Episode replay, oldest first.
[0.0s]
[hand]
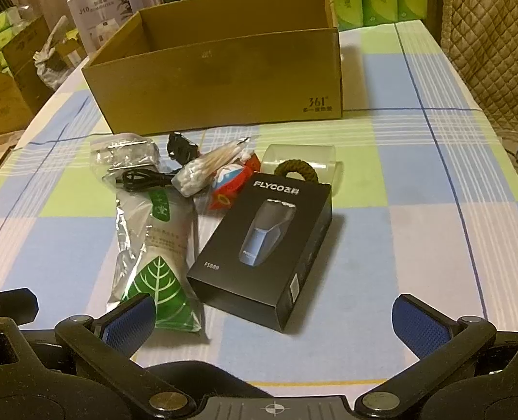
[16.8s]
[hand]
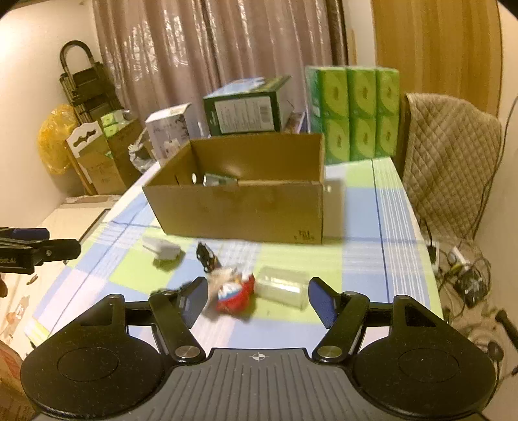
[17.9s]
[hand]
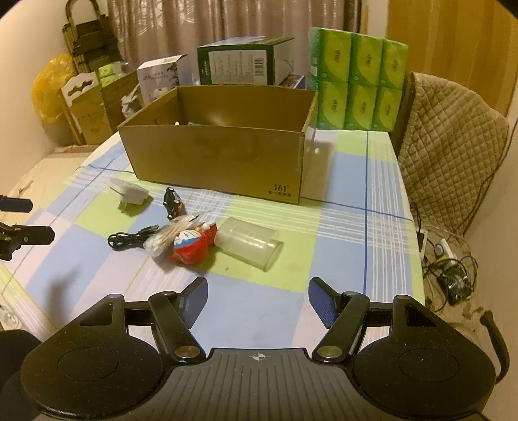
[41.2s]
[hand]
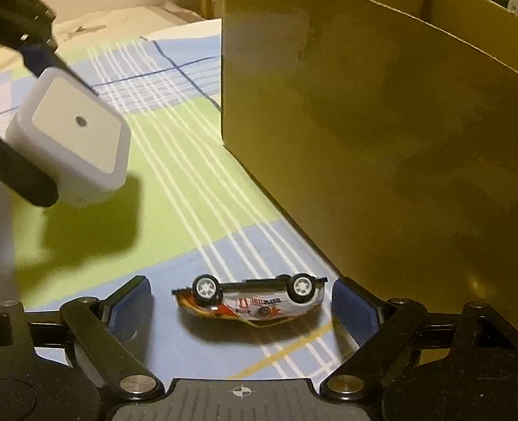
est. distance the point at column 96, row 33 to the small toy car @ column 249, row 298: 138.3 centimeters.
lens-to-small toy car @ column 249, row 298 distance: 13.0 centimeters.
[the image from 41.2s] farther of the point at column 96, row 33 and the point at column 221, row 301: The point at column 96, row 33.
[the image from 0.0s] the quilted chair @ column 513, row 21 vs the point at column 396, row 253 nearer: The point at column 396, row 253.
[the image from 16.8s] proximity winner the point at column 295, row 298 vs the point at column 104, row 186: The point at column 295, row 298.
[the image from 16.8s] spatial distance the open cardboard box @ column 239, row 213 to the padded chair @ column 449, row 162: 71.3 centimeters.
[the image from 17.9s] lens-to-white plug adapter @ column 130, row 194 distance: 36.2 centimeters.
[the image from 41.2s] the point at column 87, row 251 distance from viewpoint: 16.6 centimeters.
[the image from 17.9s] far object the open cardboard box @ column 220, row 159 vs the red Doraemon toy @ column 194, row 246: The open cardboard box.
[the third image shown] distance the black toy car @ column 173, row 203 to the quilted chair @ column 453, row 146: 79.4 centimeters.
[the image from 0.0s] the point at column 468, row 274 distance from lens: 27.8 centimeters.
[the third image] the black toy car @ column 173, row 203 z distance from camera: 36.6 centimeters.
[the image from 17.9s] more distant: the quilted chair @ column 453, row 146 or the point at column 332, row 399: The quilted chair @ column 453, row 146.
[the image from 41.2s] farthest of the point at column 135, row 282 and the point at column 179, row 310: The point at column 179, row 310.
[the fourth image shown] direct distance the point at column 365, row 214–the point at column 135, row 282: 9.1 centimeters.
